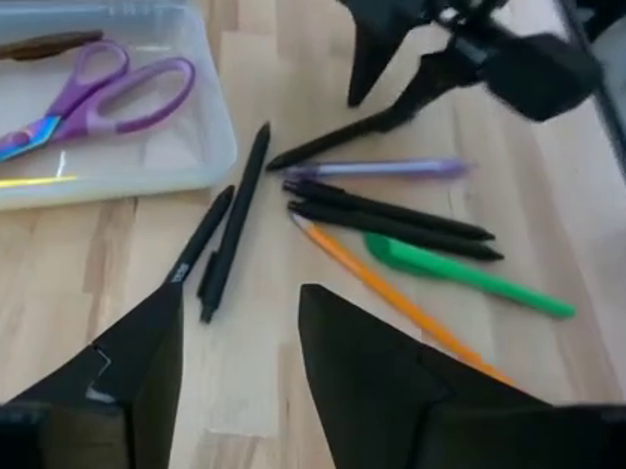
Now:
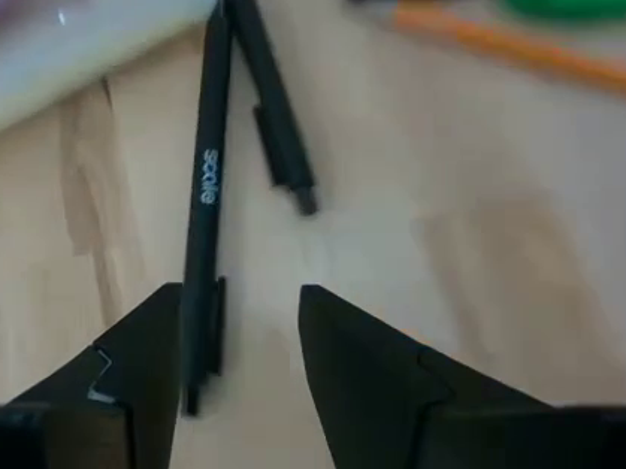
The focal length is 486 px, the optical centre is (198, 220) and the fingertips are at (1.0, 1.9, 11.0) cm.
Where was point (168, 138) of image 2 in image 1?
[161, 245]
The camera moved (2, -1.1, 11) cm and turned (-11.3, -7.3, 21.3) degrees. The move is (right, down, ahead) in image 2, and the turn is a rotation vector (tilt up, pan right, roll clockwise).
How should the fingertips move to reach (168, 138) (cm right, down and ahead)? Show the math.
In image 1: (161, 245)
Lens distortion: small
Corrected for the turn = (161, 245) rotated by (11.3, 7.3, -21.3) degrees = (216, 151)
Parallax in x = 216 - 168 = 48 px
Pixels from centre = 216 - 198 = 18 px
Depth = (focal length × move right - pixels from centre × move ahead) / parallax = (486 × 2 - 18 × 11) / 48 = (972 - 198) / 48 = 774 / 48 = 16.1 cm
Right of the camera = (x - centre x) × depth / focal length = (168 - 198) × 16.1 / 486 = -1.0 cm
Down from the camera = (y - centre y) × depth / focal length = (138 - 220) × 16.1 / 486 = -2.7 cm
From the fingertips = (right, down, depth) - fingertips = (-1.0, -2.7, 16.1) - (1.0, 1.9, 11.0) = (-2.0, -4.6, 5.1) cm
Between the fingers? no
